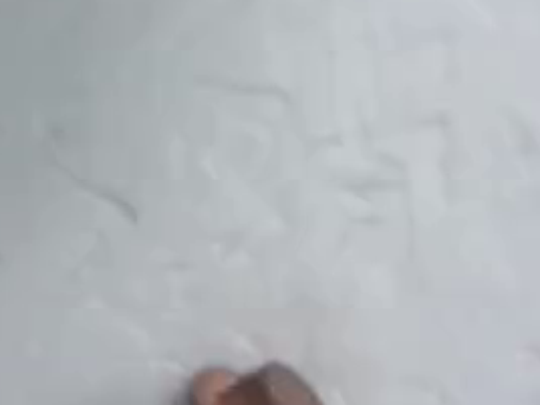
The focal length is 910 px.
Query: Where along the depth axis is the surface at (464, 285), counting from the camera? Tell me briefly.
Result: Somewhere near 202 mm.
Query: Estimate the real-world distance between the surface at (379, 264) and the surface at (258, 240). Tell me briefly.
Result: Roughly 27 mm.
Query: How far is the surface at (403, 206) located from the surface at (464, 285)? Answer in a sentence.
Result: I'd say 21 mm.
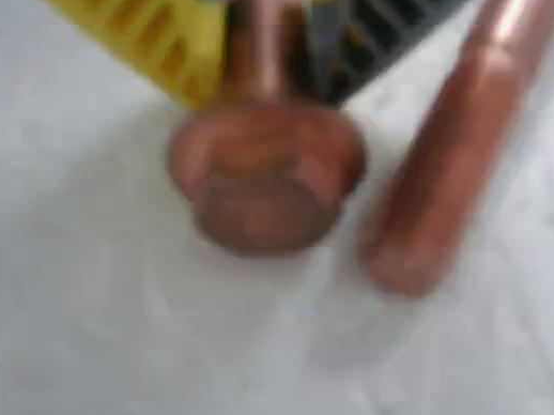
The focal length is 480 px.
Query: Where along the depth axis is the surface at (47, 126), counting from the camera? Tell me briefly.
Result: Somewhere near 137 mm.
Query: Estimate the real-world distance between the surface at (47, 126) and the surface at (140, 92). Tell me briefly.
Result: Roughly 28 mm.
Query: How far is the surface at (81, 103) located from the surface at (121, 125)? Answer in a sentence.
Result: I'd say 12 mm.
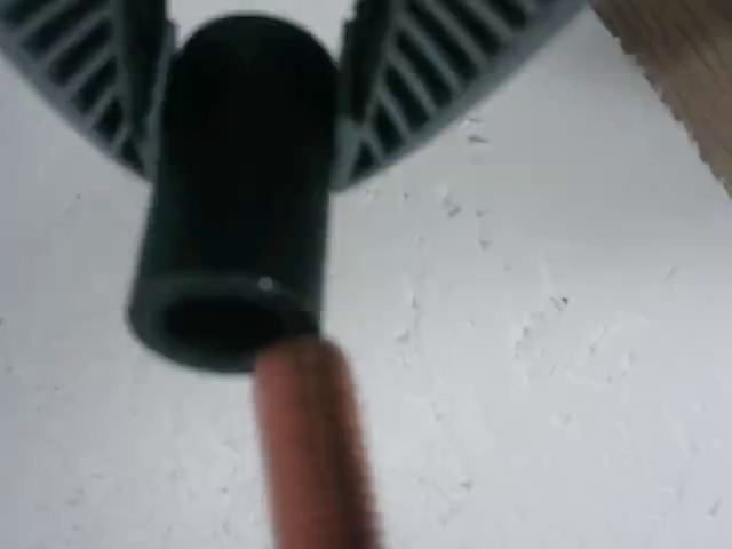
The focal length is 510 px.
Query: Where along the depth axis is the sleeve at (235, 183), counting from the camera? Tell me briefly.
Result: Somewhere near 62 mm.
Query: Estimate the real-world distance between the surface at (85, 102) and the sleeve at (235, 183). Tell me briefly.
Result: Roughly 22 mm.
Query: How far is the surface at (229, 119) located from the surface at (397, 98)? Answer in a sentence.
Result: I'd say 21 mm.
